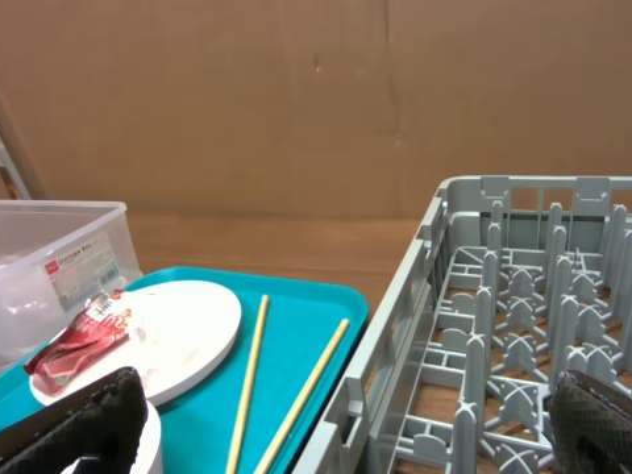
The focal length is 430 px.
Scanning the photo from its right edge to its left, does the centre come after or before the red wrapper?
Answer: Before.
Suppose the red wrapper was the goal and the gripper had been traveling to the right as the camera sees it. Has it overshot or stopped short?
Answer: Overshot.
